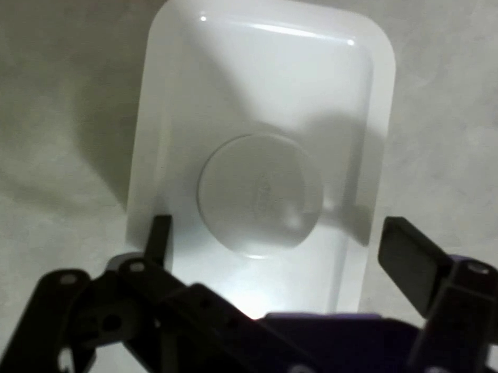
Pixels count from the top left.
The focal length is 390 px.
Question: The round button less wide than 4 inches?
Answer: Yes

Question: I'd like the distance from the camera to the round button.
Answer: 6.7 inches

